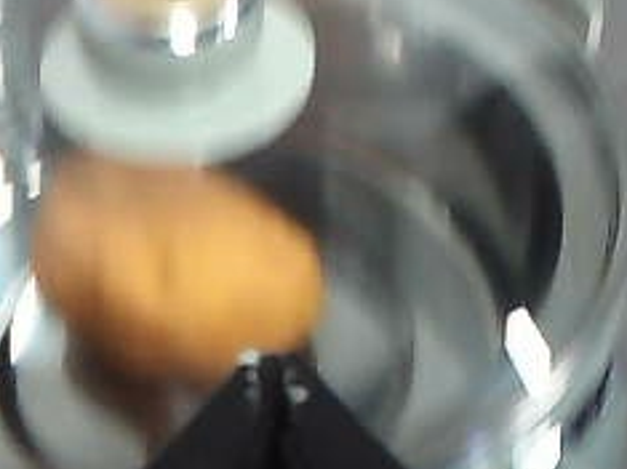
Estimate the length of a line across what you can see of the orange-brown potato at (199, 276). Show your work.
Actual size ≈ 8.8 cm
Edges: (32, 257), (323, 291)
Size in pixels = √((323 − 32)² + (291 − 257)²) = 293 px
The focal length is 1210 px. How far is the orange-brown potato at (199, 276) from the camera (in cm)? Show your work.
Distance = focal length × actual size ÷ size in pixels = 1210 × 8.8 ÷ 293 = 36.3 cm
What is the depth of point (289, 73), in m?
0.30
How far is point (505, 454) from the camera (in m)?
0.26
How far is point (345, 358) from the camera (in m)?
0.41
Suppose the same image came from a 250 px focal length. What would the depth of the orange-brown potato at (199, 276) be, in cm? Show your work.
Distance = focal length × actual size ÷ size in pixels = 250 × 8.8 ÷ 293 = 7.5 cm
